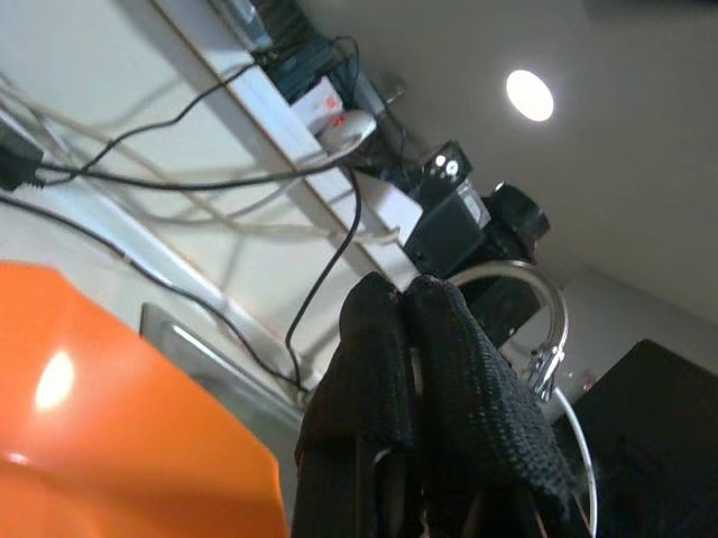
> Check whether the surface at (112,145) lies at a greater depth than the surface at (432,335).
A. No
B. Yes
B
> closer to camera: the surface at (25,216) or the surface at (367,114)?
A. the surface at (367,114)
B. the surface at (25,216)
B
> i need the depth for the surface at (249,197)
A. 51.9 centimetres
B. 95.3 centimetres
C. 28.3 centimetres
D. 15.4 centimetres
A
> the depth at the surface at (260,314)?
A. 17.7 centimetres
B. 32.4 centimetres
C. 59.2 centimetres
C
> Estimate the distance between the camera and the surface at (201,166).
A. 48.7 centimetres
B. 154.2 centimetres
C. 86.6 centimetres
A
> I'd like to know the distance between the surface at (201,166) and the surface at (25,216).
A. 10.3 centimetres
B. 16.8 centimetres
B
